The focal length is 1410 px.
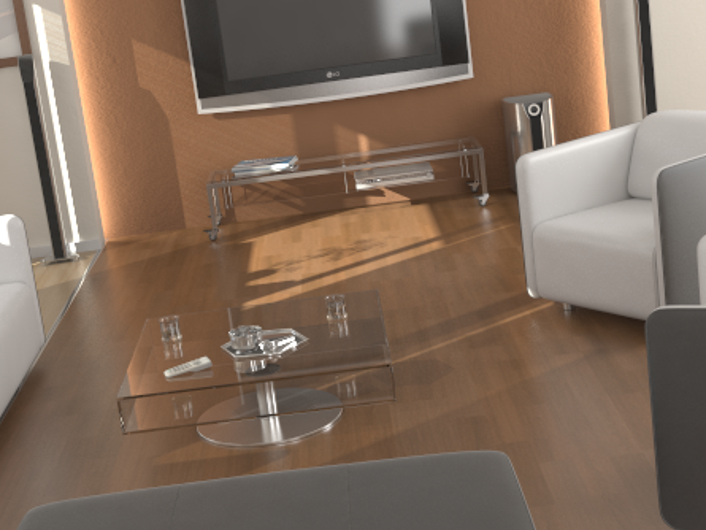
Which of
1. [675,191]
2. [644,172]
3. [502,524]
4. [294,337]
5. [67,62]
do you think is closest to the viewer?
[502,524]

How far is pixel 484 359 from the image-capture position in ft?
17.7

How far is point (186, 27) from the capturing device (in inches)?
313

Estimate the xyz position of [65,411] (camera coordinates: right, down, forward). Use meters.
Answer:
(-1.11, 0.57, 5.39)

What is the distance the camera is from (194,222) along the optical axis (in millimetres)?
8318

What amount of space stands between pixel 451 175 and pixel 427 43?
0.77 meters

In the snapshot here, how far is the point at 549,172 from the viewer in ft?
19.0

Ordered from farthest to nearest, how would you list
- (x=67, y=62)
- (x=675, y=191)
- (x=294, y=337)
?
(x=67, y=62) → (x=675, y=191) → (x=294, y=337)

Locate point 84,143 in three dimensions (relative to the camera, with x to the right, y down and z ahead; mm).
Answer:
(-1534, -695, 7980)

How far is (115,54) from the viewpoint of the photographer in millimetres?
8052

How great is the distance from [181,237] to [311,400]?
3609 millimetres

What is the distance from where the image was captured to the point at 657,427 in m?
3.68

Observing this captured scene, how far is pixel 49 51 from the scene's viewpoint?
25.6 feet

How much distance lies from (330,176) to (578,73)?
1548 mm

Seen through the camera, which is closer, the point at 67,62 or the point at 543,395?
the point at 543,395

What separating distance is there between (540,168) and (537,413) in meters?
1.33

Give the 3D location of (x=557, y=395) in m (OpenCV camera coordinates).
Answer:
(0.71, 0.45, 4.92)

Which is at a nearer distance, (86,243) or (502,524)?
(502,524)

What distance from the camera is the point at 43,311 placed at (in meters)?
6.87

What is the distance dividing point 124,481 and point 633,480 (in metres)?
1.65

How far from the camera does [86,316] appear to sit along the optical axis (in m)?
6.69

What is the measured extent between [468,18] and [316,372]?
13.2ft

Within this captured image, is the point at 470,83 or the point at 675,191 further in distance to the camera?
the point at 470,83
